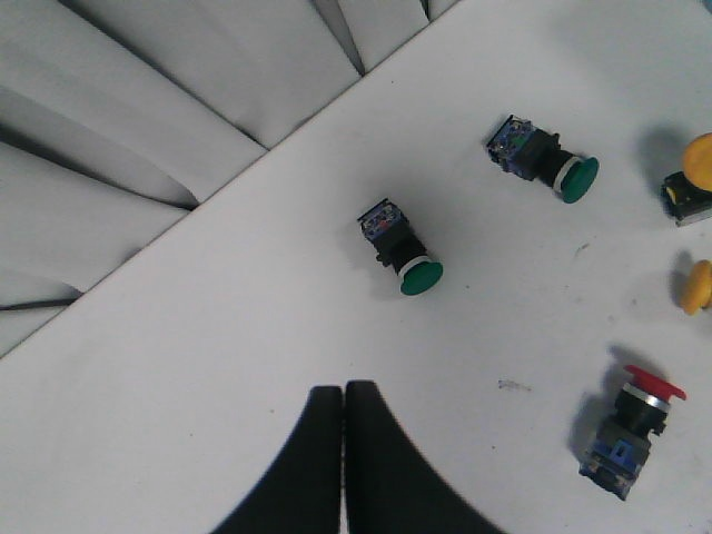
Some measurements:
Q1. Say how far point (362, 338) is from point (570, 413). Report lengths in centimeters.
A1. 16.5 cm.

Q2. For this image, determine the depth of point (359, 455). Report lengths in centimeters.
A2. 8.1 cm.

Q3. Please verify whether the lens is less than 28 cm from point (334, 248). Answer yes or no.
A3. No.

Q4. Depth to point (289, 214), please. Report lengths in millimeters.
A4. 502 mm.

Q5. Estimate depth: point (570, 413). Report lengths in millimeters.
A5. 387 mm.

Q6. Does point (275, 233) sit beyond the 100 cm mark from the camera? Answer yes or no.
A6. No.

